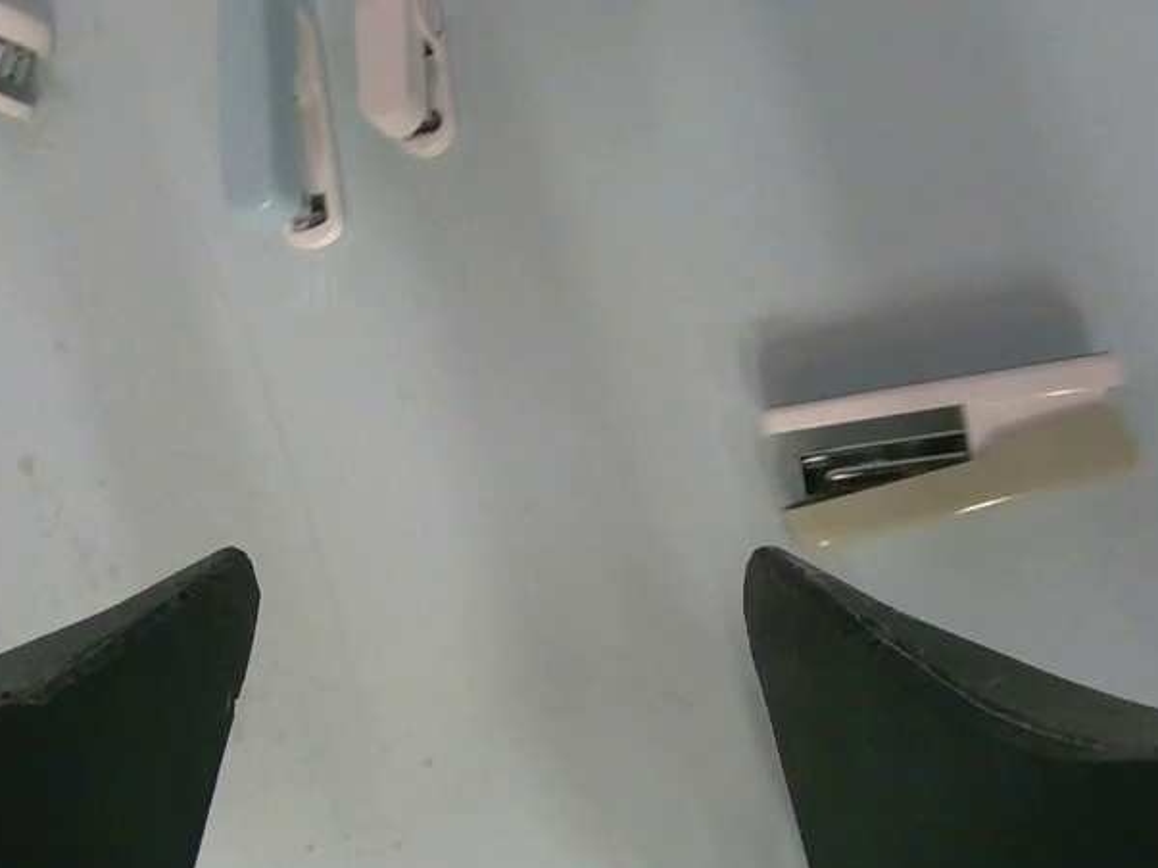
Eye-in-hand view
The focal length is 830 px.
Tell me how wide the stapler near (932, 450) is. Report lengths in cm.
about 4.3 centimetres
